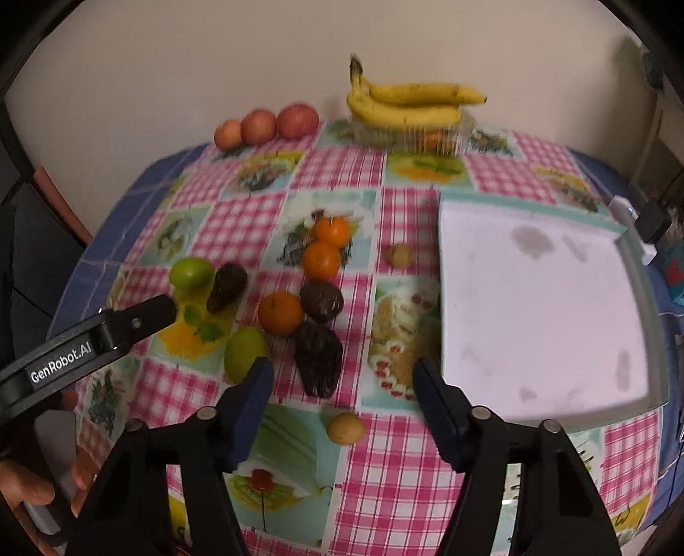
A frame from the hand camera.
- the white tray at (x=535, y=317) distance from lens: 19 cm
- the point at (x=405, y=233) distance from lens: 27 cm
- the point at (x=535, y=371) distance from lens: 17 cm
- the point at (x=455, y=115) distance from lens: 29 cm
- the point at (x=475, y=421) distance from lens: 7 cm
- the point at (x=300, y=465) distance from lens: 17 cm
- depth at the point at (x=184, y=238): 33 cm
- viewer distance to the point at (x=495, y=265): 22 cm
